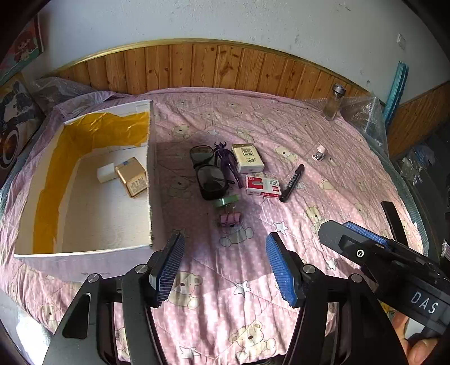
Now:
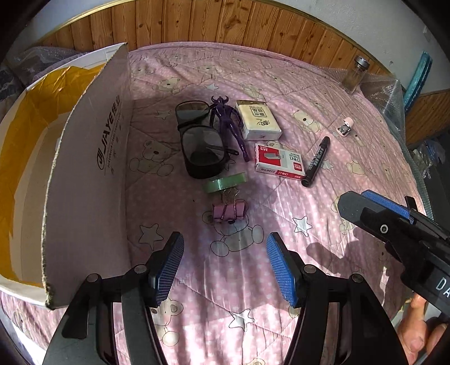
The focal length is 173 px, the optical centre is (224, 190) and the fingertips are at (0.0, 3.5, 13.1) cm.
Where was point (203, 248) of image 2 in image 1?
[215, 242]
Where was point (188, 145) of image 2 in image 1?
[201, 178]
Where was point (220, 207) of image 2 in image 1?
[224, 216]
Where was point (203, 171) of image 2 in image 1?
[212, 195]
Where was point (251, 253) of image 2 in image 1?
[245, 244]
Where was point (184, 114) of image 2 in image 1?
[195, 155]
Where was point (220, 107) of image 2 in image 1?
[220, 151]
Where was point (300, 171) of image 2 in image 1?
[277, 191]
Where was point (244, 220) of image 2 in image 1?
[240, 224]
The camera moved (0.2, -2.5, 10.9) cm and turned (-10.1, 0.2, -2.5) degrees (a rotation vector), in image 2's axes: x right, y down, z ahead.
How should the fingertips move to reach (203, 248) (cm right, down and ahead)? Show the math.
Same point in image 1: (215, 242)
Lens distortion: small
Without the rotation = (215, 242) rotated by (10.1, -0.2, 2.5) degrees = (213, 210)
Parallax in y = 210 - 248 = -38 px
Pixels from centre = 210 - 190 = 20 px
Depth = (focal length * move down - pixels from centre * move ahead) / parallax = (173 * (-2.5) - 20 * 10.9) / (-38) = (-432.5 - 218) / (-38) = -650.5 / (-38) = 17.1 cm
Right of the camera: about -2.2 cm
Down from the camera: about 6.0 cm
Offset = (right, down, depth) - fingertips = (-2.2, 6.0, 17.1) - (0.0, 3.5, 13.1) = (-2.2, 2.5, 4.0) cm
Between the fingers? no
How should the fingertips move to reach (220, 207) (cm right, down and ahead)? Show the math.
Same point in image 1: (224, 216)
Lens distortion: small
Without the rotation = (224, 216) rotated by (10.1, -0.2, 2.5) degrees = (223, 185)
Parallax in y = 185 - 207 = -22 px
Pixels from centre = 185 - 190 = -5 px
Depth = (focal length * move down - pixels from centre * move ahead) / parallax = (173 * (-2.5) - (-5) * 10.9) / (-22) = (-432.5 - (-54.5)) / (-22) = -378 / (-22) = 17.2 cm
Right of the camera = (x - centre x) * depth / focal length = (220 - 224) * 17.2 / 173 = -0.4 cm
Down from the camera = (y - centre y) * depth / focal length = (207 - 190) * 17.2 / 173 = 1.7 cm
Offset = (right, down, depth) - fingertips = (-0.4, 1.7, 17.2) - (0.0, 3.5, 13.1) = (-0.4, -1.8, 4.1) cm
Between the fingers? no
